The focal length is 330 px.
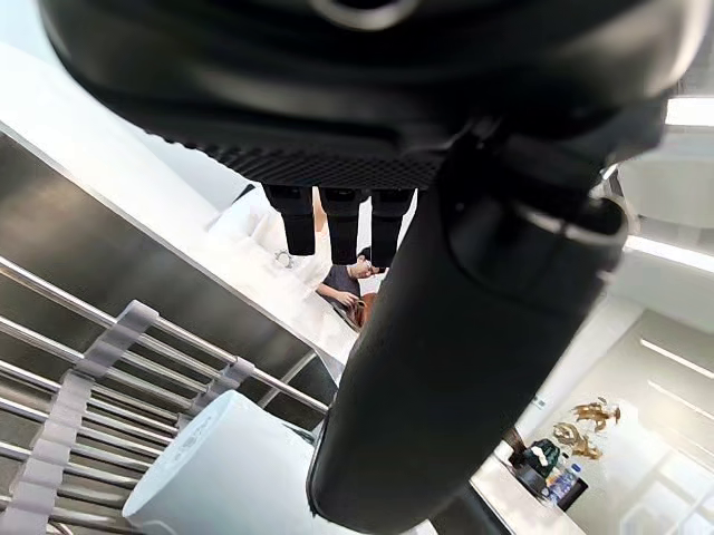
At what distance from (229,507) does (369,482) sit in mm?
113

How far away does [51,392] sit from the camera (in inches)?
7.99

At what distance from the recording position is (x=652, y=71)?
0.039 meters

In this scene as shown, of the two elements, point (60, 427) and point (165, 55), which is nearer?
point (165, 55)

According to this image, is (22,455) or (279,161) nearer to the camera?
(279,161)

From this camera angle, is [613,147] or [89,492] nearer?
[613,147]

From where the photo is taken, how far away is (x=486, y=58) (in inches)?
1.52

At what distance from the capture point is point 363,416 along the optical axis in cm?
6.9

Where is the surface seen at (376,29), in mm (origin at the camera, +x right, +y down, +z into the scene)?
(0, -28, 37)

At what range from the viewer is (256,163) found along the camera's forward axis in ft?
0.235

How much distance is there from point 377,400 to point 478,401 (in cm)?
1.9

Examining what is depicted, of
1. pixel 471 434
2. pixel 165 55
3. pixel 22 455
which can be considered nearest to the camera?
pixel 165 55

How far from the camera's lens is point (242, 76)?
0.135ft

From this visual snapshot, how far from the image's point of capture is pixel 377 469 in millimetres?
73

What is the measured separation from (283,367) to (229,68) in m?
0.441

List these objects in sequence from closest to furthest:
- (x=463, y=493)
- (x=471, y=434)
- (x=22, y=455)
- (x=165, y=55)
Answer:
(x=165, y=55) < (x=471, y=434) < (x=22, y=455) < (x=463, y=493)

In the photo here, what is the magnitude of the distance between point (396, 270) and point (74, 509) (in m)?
0.207

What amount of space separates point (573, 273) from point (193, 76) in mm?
56

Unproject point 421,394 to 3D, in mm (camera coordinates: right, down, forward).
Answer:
(9, 20, 61)

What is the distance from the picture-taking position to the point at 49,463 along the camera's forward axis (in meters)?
0.164

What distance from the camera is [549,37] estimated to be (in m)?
0.037

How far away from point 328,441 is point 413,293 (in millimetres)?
48

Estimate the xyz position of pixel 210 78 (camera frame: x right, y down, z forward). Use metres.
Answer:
(-0.020, -0.025, 0.042)
